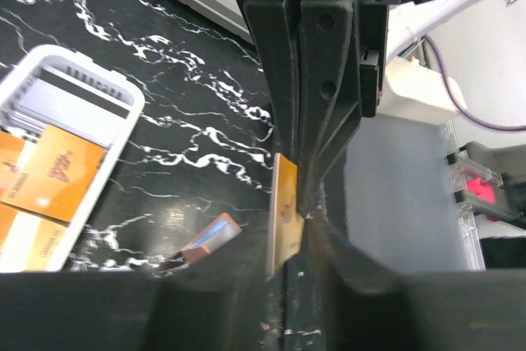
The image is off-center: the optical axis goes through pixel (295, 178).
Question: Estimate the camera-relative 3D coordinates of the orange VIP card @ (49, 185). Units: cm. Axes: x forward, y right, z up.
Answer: (28.7, -22.5, -0.7)

